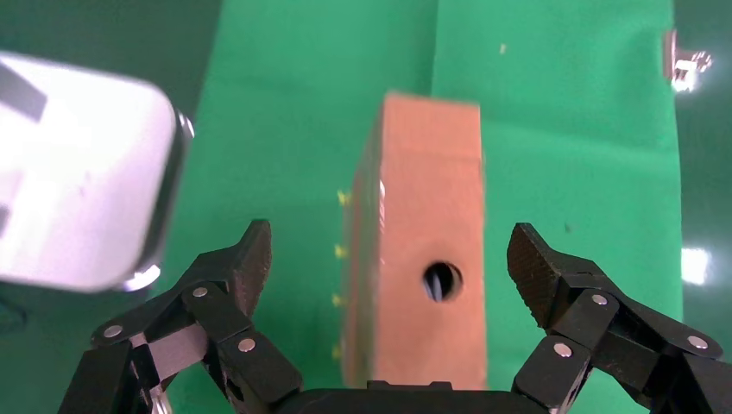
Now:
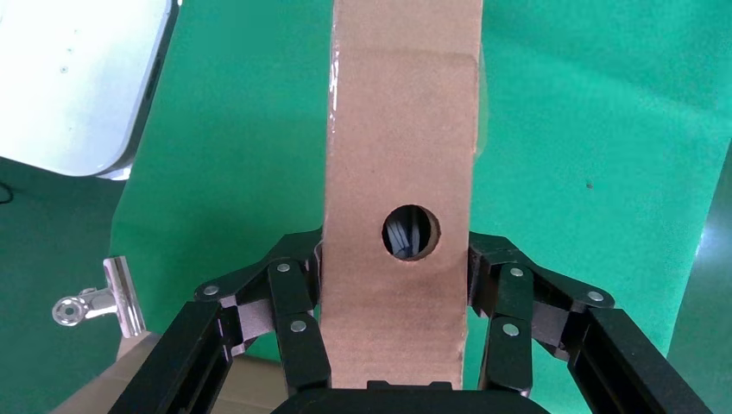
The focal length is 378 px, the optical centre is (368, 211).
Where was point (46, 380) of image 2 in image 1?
out of view
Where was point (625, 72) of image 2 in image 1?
[575, 128]
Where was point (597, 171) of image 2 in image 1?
[572, 214]
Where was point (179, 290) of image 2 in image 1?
[206, 381]
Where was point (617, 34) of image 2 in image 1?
[561, 100]
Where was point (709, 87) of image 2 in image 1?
[649, 131]
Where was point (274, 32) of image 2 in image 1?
[274, 138]
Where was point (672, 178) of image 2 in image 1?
[640, 211]
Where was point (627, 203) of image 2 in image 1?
[606, 238]
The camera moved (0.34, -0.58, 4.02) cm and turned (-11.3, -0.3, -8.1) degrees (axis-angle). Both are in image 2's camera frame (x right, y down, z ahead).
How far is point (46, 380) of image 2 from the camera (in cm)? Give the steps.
Same point in image 1: out of view, so can't triangulate
Depth by eye ≈ 93.1 cm
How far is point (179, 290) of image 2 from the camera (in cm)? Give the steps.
Same point in image 1: (206, 381)
Lens distortion: small
With the camera's turn undone = (206, 381) rotated by (11.3, 0.3, 8.1) degrees = (202, 275)
Shift in x = 202 − 179 = 23 px
Pixels from centre = 202 − 368 = -166 px
Depth = (focal length × move right − pixels from centre × move ahead) ÷ shift = (378 × 0.34 − (-166) × 4.02) ÷ 23 = (128.52 − (-667.32)) ÷ 23 = 795.84 ÷ 23 = 34.6 cm
